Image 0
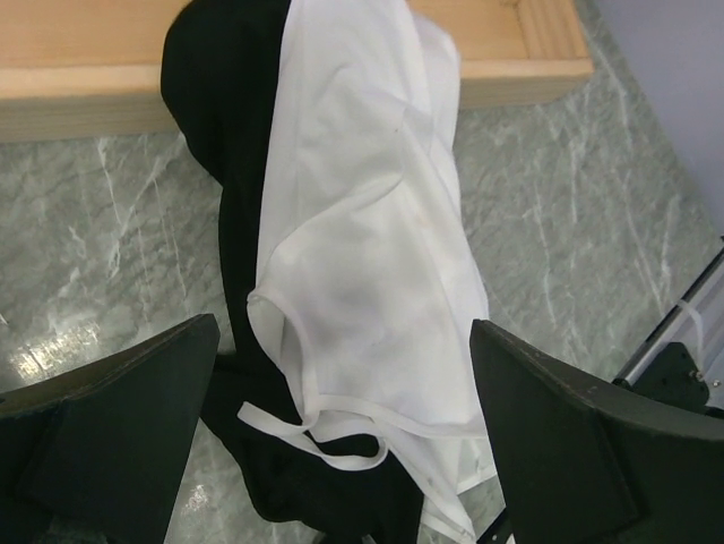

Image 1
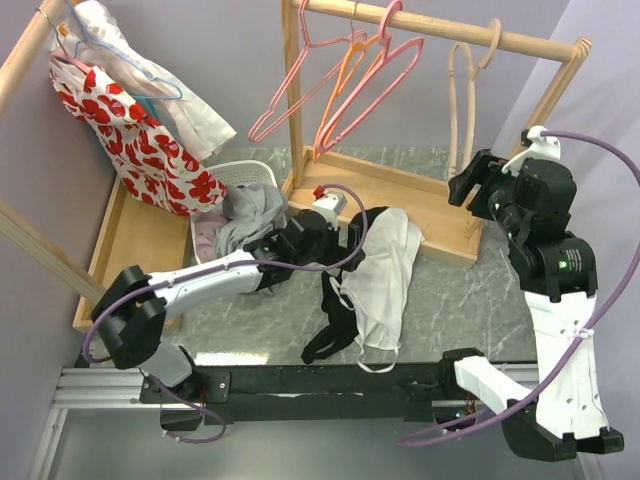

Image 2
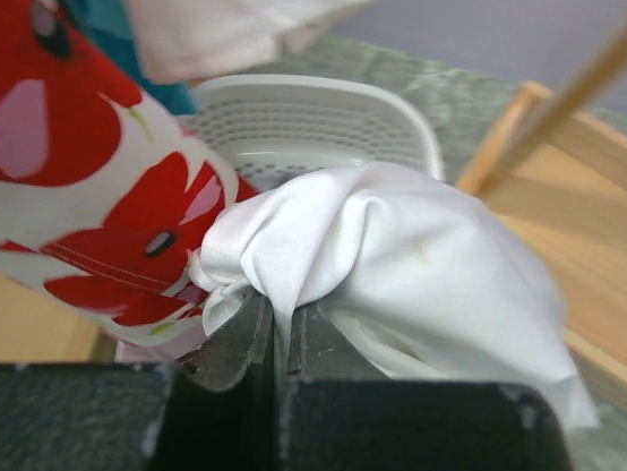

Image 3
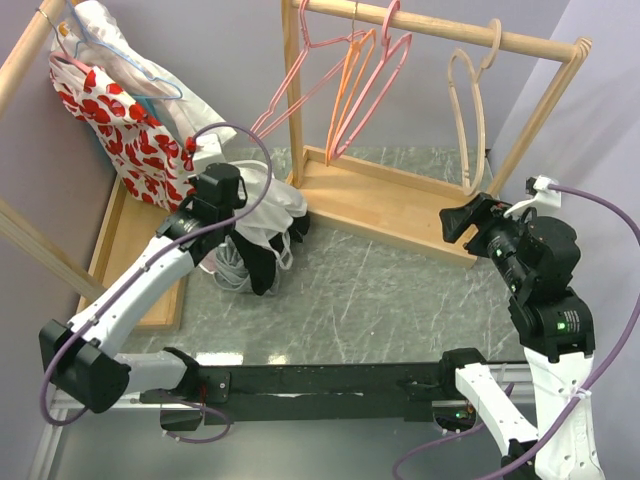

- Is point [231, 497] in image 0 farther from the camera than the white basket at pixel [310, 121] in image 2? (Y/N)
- N.
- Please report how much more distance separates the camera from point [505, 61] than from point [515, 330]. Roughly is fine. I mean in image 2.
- Around 0.39 m.
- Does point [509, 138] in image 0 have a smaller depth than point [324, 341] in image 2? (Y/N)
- N.
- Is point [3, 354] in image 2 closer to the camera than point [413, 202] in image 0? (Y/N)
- N.
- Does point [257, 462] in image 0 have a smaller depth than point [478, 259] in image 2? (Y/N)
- N.
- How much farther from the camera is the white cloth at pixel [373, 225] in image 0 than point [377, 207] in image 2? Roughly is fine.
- 0.15 m.
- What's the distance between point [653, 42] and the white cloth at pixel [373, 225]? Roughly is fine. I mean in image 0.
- Around 0.42 m.
